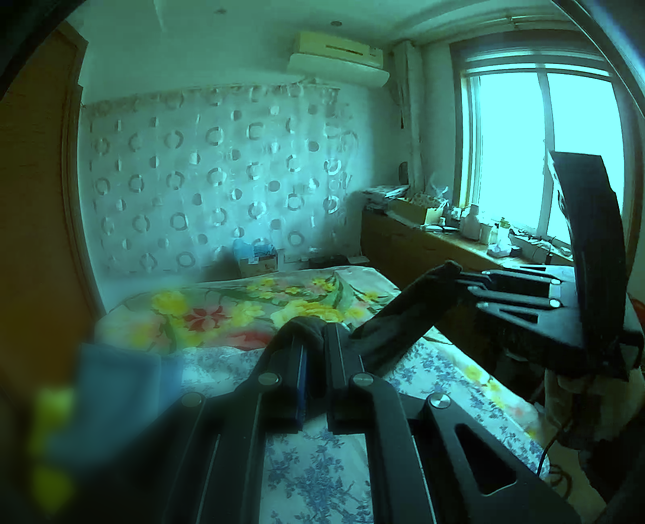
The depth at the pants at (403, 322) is 17 centimetres.
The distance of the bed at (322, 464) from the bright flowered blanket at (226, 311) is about 82 centimetres.
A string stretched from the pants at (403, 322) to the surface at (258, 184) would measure 173 centimetres.
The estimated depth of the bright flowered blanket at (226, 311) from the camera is 97 centimetres.
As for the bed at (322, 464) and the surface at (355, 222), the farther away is the surface at (355, 222).
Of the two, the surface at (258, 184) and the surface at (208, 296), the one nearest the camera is the surface at (208, 296).
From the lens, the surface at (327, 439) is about 29 centimetres away.
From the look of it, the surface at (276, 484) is 23 centimetres from the camera.
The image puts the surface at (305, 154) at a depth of 171 centimetres.
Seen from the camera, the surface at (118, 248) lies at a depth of 140 centimetres.
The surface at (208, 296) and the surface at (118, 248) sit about 105 centimetres from each other.
